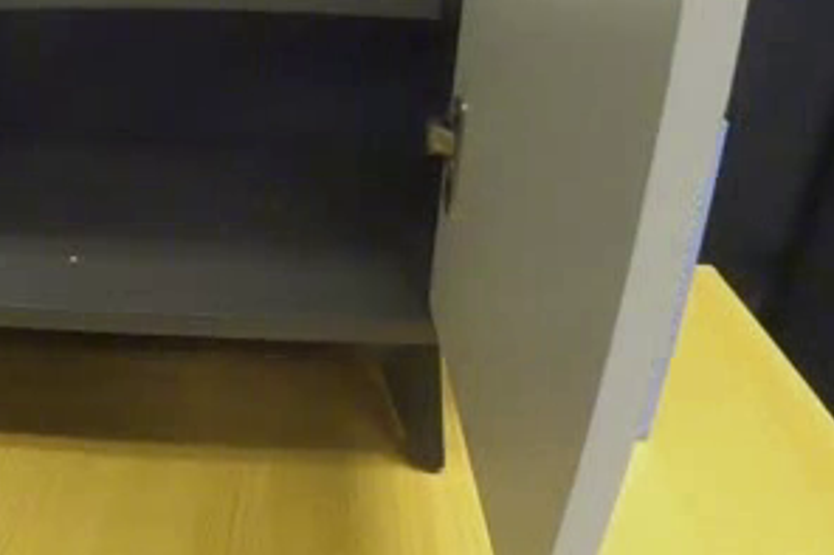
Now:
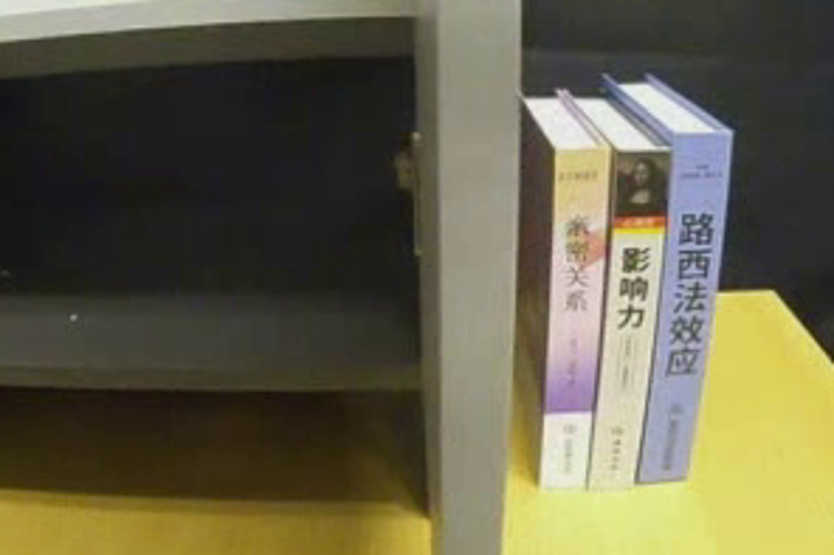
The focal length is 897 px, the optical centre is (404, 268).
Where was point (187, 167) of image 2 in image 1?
[158, 114]
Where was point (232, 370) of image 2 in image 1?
[242, 318]
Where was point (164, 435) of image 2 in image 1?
[138, 380]
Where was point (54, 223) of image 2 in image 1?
[28, 164]
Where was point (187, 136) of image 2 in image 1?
[161, 83]
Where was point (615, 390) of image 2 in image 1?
hidden
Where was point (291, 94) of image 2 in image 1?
[270, 48]
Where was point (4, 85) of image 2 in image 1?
out of view
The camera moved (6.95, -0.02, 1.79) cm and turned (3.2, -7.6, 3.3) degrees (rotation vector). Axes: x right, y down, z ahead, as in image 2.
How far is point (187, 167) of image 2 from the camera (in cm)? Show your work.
In image 1: (158, 114)
Lens distortion: too large to triangulate
Estimated depth: about 76.6 cm
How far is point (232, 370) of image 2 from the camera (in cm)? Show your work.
In image 1: (242, 318)
Lens distortion: too large to triangulate
Estimated depth: about 46.2 cm
